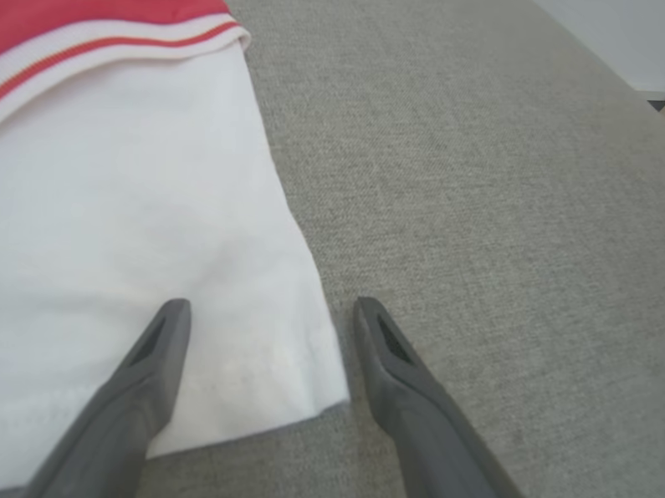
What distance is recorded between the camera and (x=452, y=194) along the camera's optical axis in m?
0.134

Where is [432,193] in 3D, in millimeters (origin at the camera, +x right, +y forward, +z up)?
(30, 132, 17)

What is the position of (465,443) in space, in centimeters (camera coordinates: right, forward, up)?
(2.2, 6.8, -3.2)

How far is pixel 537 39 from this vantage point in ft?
0.724

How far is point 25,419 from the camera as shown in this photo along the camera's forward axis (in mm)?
71

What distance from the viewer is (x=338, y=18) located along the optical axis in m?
0.181

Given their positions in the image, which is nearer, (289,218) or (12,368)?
(12,368)

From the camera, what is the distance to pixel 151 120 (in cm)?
11.7

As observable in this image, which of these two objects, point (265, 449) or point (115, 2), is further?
point (115, 2)

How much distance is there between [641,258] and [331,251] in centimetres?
10.5

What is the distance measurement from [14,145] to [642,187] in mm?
206

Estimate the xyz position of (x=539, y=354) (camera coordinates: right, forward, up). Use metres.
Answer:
(0.056, 0.113, -0.029)

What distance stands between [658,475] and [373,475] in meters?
0.078

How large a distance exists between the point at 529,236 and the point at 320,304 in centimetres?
7.2

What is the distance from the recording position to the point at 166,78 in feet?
0.416

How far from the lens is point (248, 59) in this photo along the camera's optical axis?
0.484ft

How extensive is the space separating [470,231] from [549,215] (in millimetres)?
32

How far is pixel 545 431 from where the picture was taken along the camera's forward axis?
103 mm

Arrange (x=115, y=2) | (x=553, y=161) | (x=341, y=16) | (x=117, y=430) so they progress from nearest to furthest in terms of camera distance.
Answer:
(x=117, y=430) < (x=115, y=2) < (x=553, y=161) < (x=341, y=16)

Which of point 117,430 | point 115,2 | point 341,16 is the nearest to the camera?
point 117,430

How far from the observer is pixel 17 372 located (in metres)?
0.075

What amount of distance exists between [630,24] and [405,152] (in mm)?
871

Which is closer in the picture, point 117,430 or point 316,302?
point 117,430
